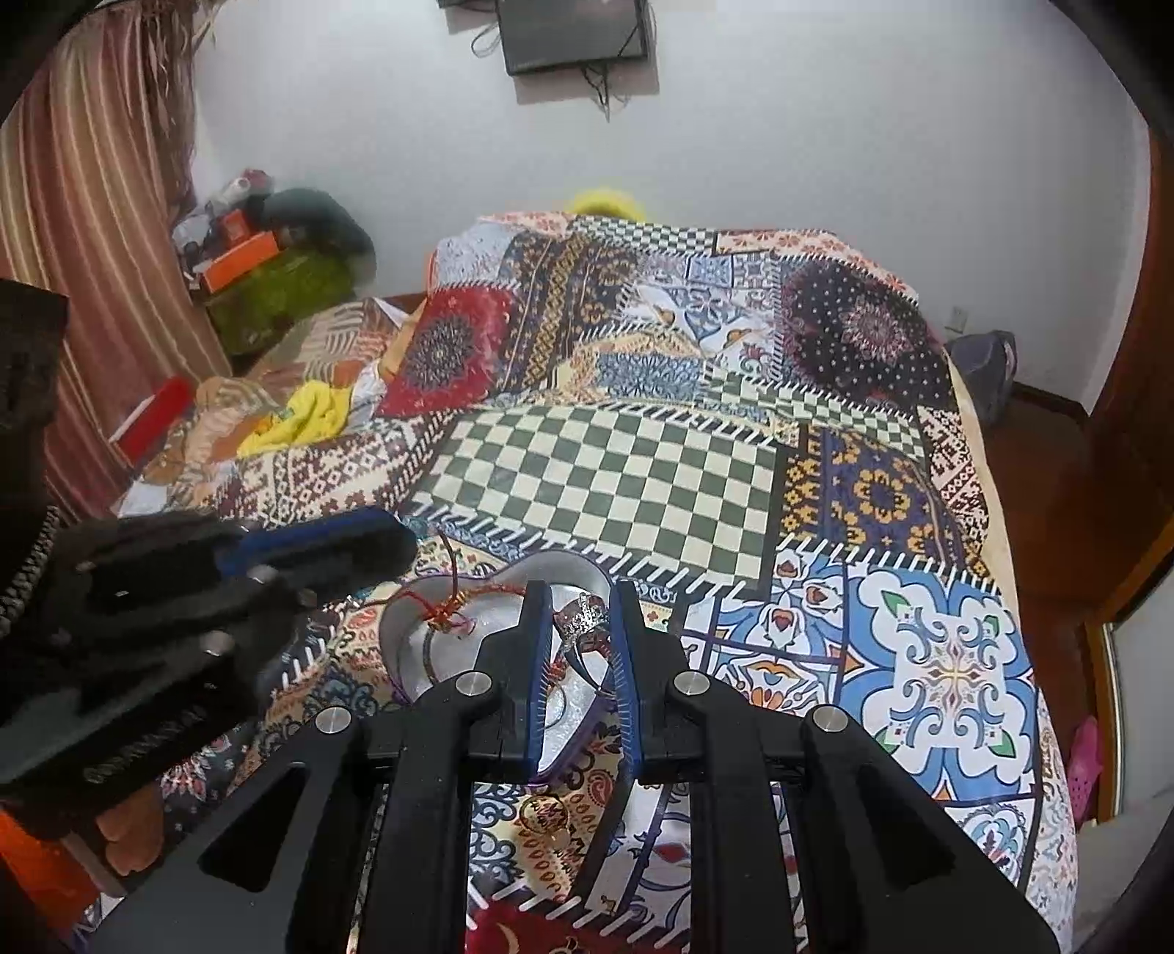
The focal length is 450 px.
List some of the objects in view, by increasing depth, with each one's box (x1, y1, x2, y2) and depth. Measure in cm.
1. white heart-shaped tray: [379, 550, 610, 782]; 14.7 cm
2. patchwork bedspread: [164, 214, 1076, 954]; 26.9 cm
3. yellow cloth: [237, 381, 351, 457]; 57.5 cm
4. orange box: [220, 209, 252, 247]; 99.0 cm
5. orange box: [203, 232, 280, 294]; 107.3 cm
6. yellow cloth: [567, 188, 646, 222]; 117.7 cm

